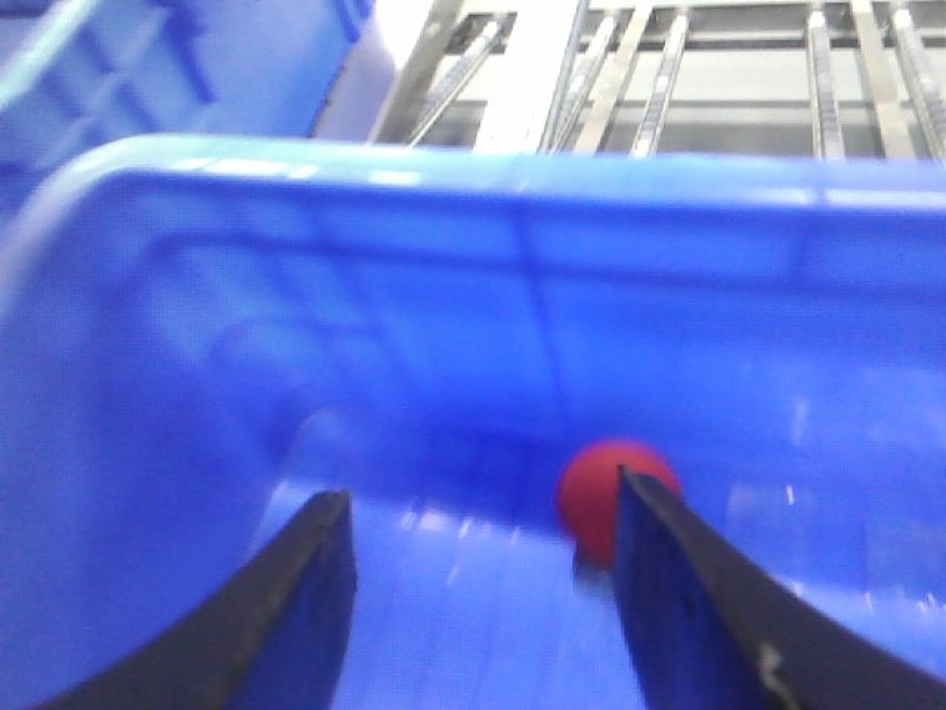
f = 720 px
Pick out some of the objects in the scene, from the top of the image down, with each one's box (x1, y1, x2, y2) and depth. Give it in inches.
blue plastic bin: [0, 0, 372, 219], 10.5 in
blue plastic bin: [0, 136, 946, 710], 10.3 in
red ball: [556, 439, 681, 568], 8.5 in

